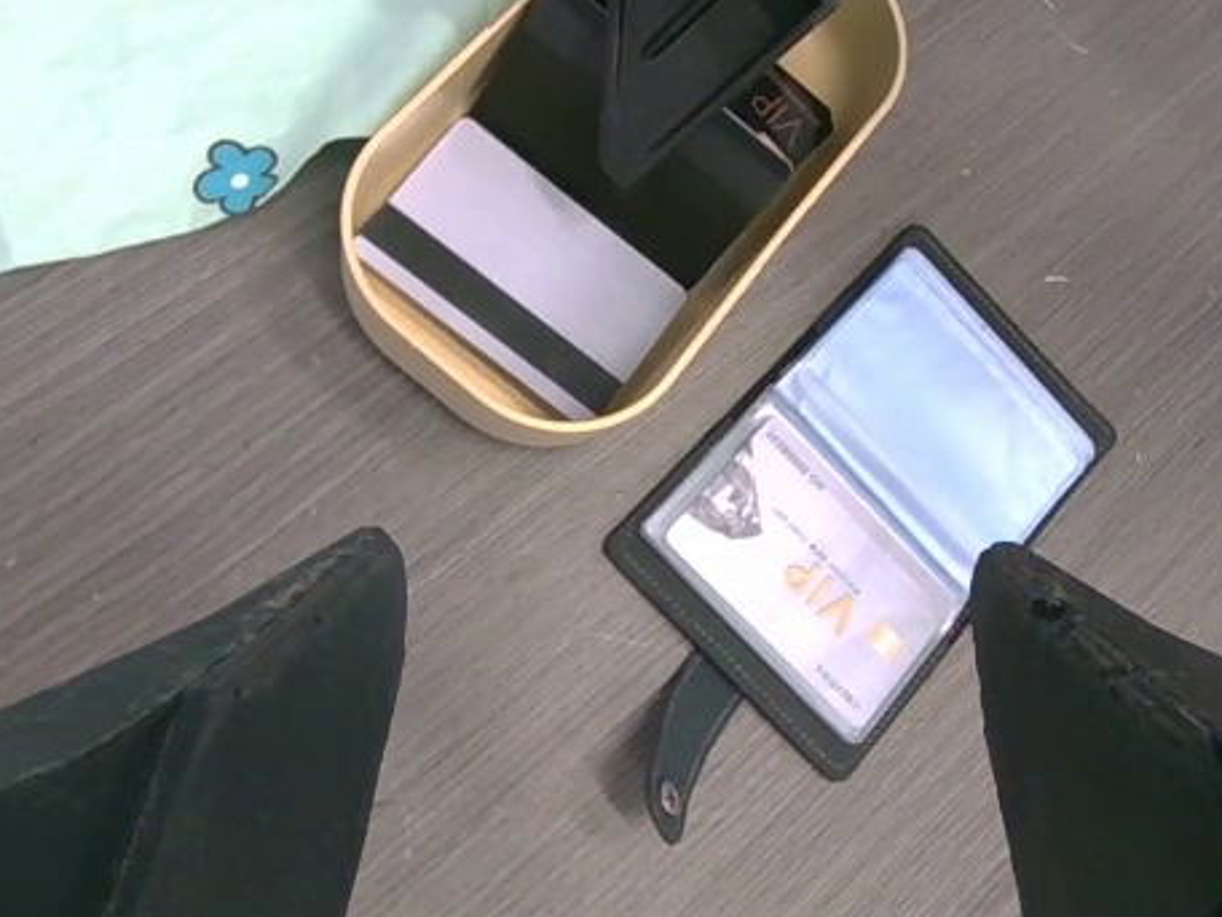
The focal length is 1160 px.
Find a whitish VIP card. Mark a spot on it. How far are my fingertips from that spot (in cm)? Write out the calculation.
Where the fingertips would meet: pixel (682, 554), depth: about 14.9 cm
Whitish VIP card: pixel (775, 540), depth: about 35.6 cm
Forward = object depth - fingertip depth = 35.6 - 14.9 = 20.7 cm
Right of the fingertips: about 2.5 cm
Down from the fingertips: about 2.1 cm
Distance = sqrt(forward^2 + right^2 + down^2) = sqrt(20.7^2 + 2.5^2 + 2.1^2) = 21.0 cm
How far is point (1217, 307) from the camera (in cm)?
43.9
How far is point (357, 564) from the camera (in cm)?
13.1
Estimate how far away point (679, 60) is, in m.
0.305
